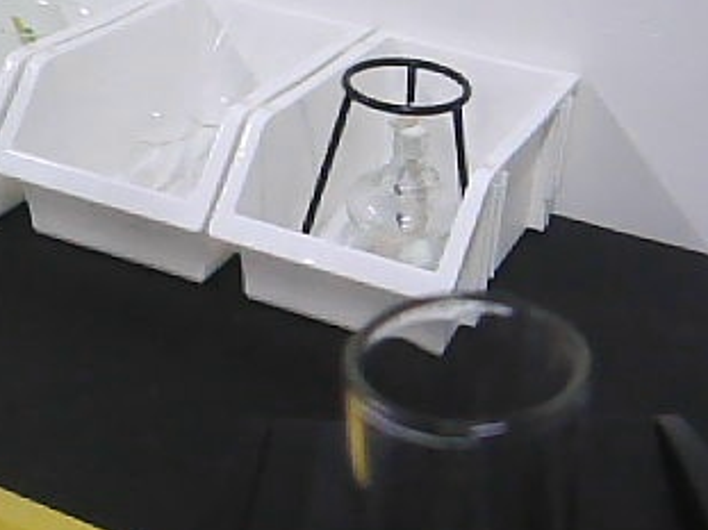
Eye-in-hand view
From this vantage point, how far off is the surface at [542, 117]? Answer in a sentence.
The camera's distance to the surface at [542, 117] comes out to 28.2 inches.
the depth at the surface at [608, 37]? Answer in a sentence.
The depth of the surface at [608, 37] is 29.9 inches.
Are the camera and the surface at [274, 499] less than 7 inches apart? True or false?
true
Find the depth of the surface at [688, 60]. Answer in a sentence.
The camera is separated from the surface at [688, 60] by 29.3 inches.
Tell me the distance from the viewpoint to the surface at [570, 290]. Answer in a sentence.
The image puts the surface at [570, 290] at a depth of 29.5 inches.
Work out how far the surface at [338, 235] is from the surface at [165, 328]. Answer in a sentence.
Between the surface at [338, 235] and the surface at [165, 328], the distance is 5.0 inches.
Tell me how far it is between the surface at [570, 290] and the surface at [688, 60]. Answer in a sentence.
The distance separating the surface at [570, 290] and the surface at [688, 60] is roughly 7.0 inches.
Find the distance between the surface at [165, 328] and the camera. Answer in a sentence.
The estimated depth of the surface at [165, 328] from the camera is 27.2 inches.
